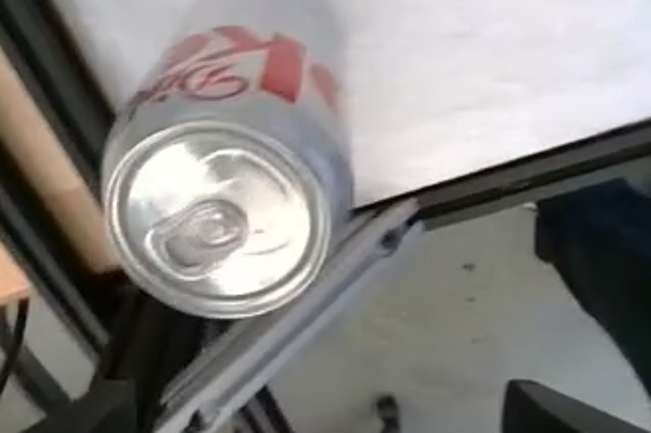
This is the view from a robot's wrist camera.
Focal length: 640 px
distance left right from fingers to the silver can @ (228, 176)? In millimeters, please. Left 16 mm.
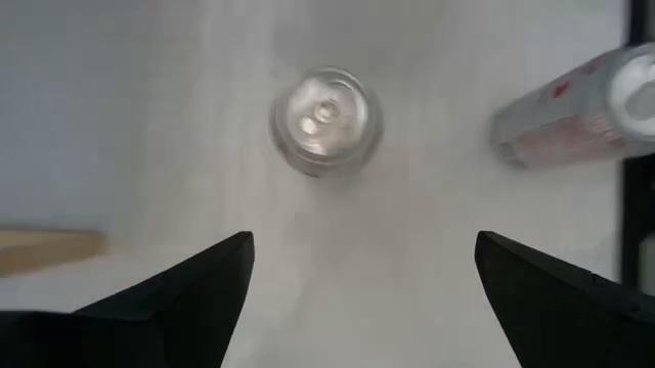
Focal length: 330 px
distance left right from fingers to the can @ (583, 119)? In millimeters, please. Right 141 mm.
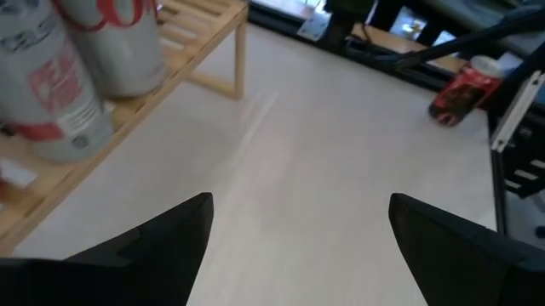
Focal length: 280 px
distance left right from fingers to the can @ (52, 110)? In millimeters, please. Left 144 mm.
